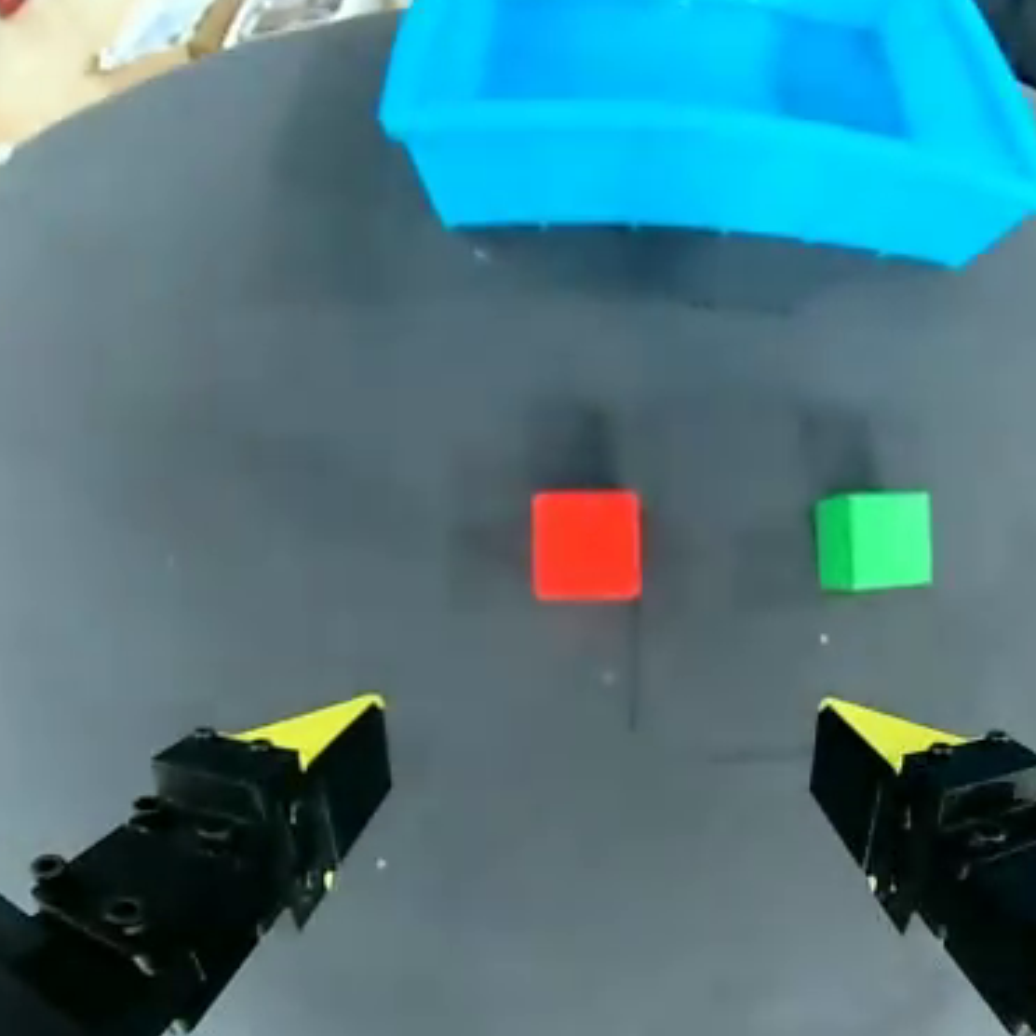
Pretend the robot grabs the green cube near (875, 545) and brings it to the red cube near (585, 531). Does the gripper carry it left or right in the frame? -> Left
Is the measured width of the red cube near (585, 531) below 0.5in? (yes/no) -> No
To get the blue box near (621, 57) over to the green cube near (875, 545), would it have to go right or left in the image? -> Right
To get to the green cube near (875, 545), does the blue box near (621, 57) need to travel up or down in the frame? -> Down
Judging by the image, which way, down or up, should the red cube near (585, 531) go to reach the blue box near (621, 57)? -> Up
